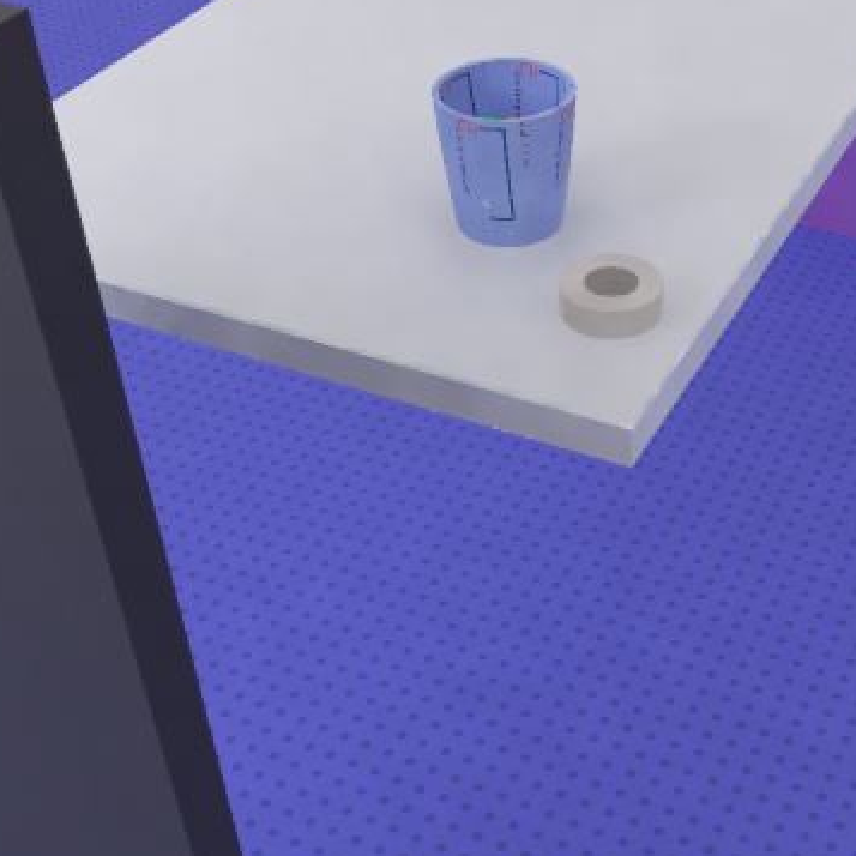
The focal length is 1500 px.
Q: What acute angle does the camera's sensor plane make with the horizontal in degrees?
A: 52 deg
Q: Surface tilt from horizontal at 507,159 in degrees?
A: 85 deg
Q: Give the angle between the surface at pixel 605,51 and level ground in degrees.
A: 0 deg
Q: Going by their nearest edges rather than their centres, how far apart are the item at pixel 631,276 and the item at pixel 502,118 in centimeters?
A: 5.3 centimetres
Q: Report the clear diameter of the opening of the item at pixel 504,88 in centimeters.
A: 7.9 centimetres
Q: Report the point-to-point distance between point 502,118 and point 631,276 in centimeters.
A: 15.5 centimetres
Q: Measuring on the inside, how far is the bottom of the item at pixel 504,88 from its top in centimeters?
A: 8.5 centimetres
